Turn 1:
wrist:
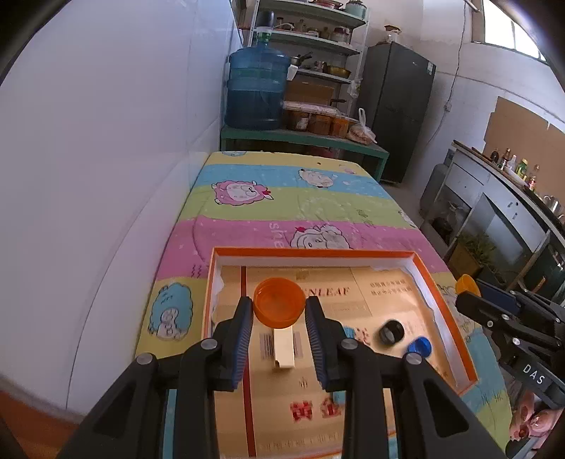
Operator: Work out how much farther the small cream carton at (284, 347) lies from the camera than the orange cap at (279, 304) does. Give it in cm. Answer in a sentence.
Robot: The gap is 5.4 cm.
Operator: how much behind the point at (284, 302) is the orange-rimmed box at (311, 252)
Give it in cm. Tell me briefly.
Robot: Roughly 14.6 cm farther from the camera.
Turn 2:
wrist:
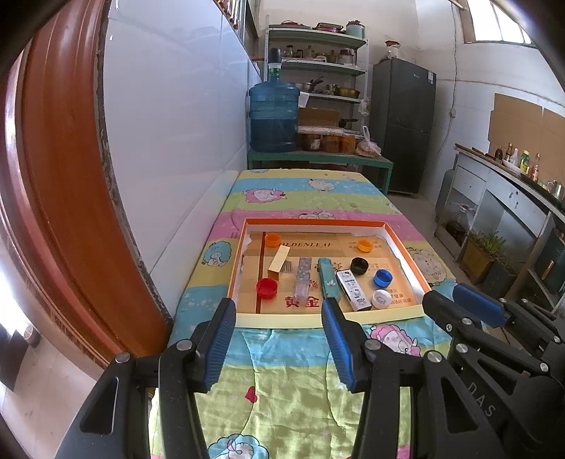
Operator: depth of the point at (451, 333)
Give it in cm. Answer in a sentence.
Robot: It's roughly 9.2 cm from the lens.
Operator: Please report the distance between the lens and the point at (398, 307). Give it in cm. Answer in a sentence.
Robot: I'd say 28.7 cm.
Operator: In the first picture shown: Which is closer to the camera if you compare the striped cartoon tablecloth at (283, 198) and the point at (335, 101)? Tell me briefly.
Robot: The striped cartoon tablecloth at (283, 198), it seems.
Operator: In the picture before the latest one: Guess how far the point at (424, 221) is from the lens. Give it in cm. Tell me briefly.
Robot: Depth: 137.4 cm.
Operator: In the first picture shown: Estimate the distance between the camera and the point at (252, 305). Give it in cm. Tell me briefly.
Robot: Approximately 11.8 cm.
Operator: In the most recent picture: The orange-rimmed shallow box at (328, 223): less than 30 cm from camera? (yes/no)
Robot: no
